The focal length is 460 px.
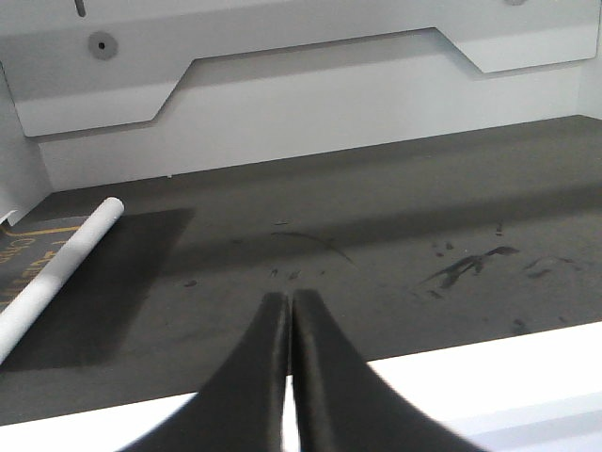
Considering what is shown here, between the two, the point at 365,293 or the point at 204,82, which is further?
the point at 204,82

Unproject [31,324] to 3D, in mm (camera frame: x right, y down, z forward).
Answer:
(-280, 131, 507)

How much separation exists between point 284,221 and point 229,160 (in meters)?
0.38

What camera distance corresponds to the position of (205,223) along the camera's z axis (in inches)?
29.35

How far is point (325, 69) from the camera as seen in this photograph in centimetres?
99.9

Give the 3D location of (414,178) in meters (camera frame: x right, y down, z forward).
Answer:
(0.222, -0.046, 0.823)

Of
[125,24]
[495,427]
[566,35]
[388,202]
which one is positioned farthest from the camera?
[566,35]

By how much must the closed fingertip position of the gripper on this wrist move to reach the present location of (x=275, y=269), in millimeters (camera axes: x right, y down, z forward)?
(-18, 51, 450)

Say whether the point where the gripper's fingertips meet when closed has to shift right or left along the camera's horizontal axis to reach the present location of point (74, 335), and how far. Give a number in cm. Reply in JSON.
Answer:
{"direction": "left", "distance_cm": 22.6}

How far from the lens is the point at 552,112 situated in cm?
109.1

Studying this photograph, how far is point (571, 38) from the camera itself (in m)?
1.01

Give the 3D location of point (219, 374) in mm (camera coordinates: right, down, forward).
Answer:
(-12, 29, 79)

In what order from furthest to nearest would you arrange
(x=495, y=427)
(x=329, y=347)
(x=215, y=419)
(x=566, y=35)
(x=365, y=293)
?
(x=566, y=35) > (x=365, y=293) > (x=495, y=427) > (x=329, y=347) > (x=215, y=419)

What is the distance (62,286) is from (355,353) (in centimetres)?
60.3

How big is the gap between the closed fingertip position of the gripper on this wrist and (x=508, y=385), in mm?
299

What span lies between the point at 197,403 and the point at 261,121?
0.98m

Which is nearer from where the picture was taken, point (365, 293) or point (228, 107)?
point (365, 293)

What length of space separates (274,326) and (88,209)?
2.913 ft

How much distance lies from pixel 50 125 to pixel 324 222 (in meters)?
0.64

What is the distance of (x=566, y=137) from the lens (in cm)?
93.4

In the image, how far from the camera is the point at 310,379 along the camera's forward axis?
79mm

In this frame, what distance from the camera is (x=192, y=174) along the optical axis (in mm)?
1024

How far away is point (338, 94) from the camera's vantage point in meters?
1.02

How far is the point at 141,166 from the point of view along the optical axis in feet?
3.40

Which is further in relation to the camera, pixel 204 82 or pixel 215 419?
pixel 204 82

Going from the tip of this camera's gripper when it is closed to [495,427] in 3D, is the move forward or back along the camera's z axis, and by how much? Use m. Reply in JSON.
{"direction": "forward", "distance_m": 0.210}

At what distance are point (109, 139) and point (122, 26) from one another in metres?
0.24
